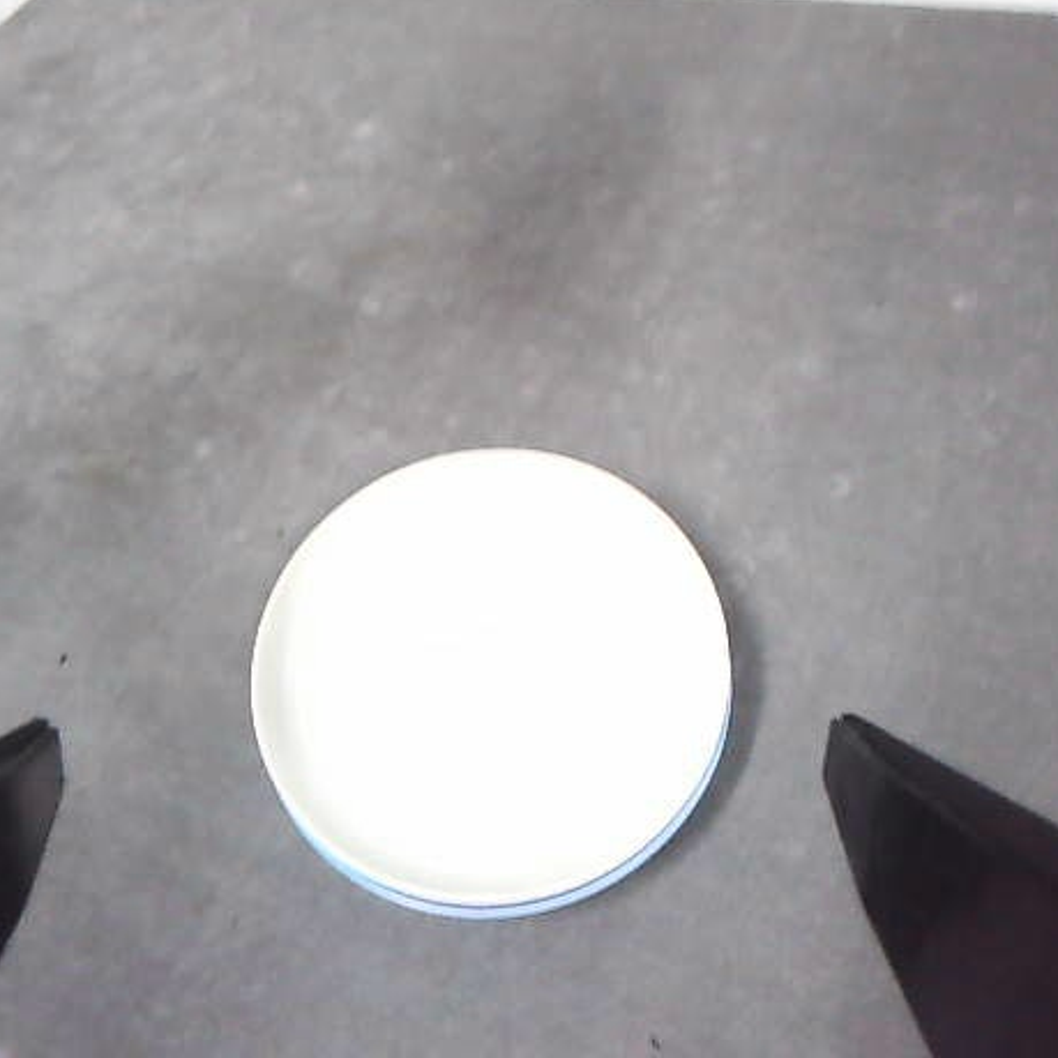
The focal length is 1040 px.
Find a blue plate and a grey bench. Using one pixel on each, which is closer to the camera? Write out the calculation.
Blue plate: at (664, 837), depth ≈ 39.8 cm
Grey bench: at (376, 250), depth ≈ 65.0 cm
Compare the depths: 39.8 < 65.0
Answer: blue plate
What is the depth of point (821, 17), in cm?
70.5
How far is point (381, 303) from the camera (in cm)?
62.2
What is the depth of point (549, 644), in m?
0.467
